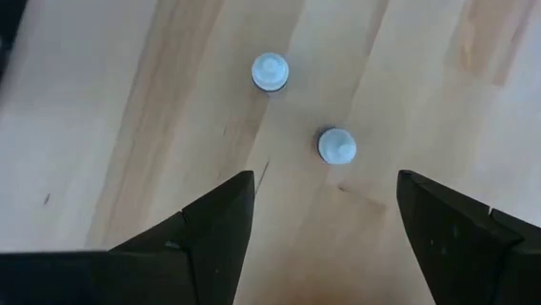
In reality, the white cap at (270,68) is 0.016 m wide.
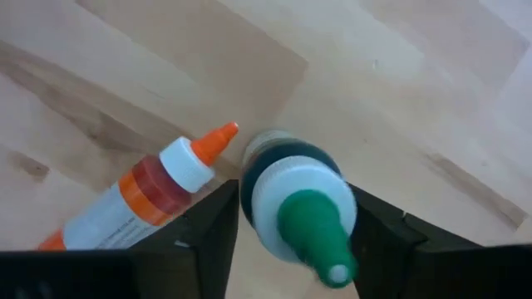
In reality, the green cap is 0.012 m wide.
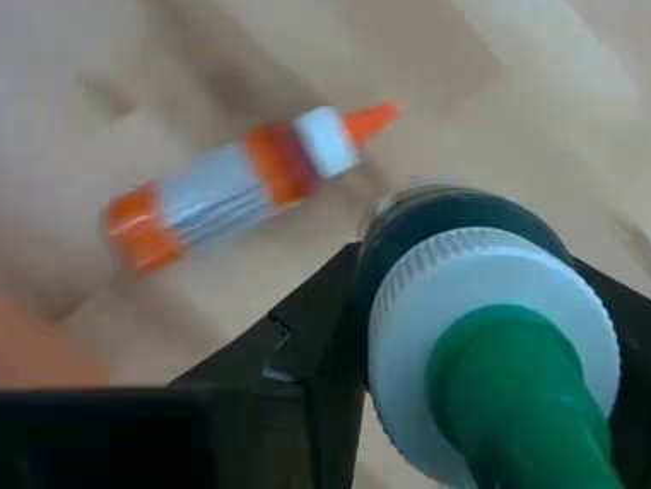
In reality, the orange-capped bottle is 0.029 m wide.
